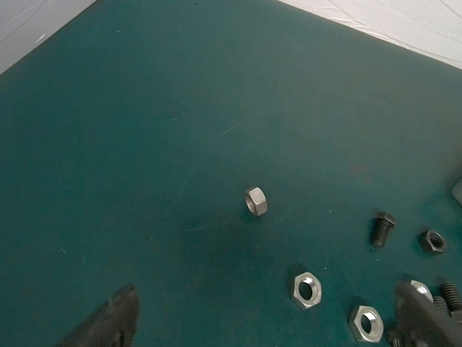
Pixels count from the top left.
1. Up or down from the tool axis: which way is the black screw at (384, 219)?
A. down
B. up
A
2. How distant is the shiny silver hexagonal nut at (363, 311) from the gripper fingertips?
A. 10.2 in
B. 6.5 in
B
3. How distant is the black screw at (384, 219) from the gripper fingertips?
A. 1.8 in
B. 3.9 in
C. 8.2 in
C
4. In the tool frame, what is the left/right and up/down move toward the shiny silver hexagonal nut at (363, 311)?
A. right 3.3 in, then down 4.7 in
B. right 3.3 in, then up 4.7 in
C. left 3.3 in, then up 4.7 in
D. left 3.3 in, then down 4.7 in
A
